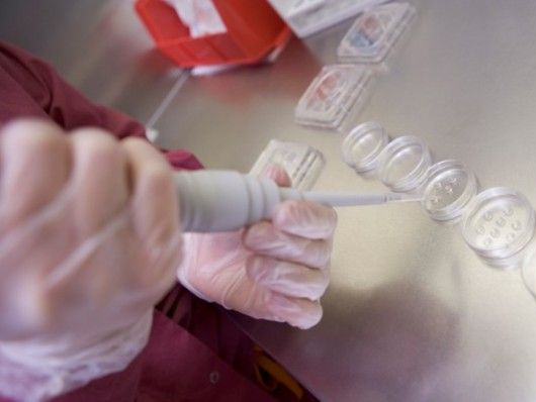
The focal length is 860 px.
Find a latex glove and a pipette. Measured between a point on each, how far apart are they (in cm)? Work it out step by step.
Latex glove: at (267, 264), depth ≈ 55.2 cm
Pipette: at (250, 199), depth ≈ 46.3 cm
Gap in the image plane ≈ 4.1 cm
Depth gap = 55.2 - 46.3 = 8.9 cm
Distance = √(gap in the image plane² + depth gap²) = √(4.1² + 8.9²) = 9.8 cm
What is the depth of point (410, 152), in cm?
63.2
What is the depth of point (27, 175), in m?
0.371
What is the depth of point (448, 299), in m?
0.563
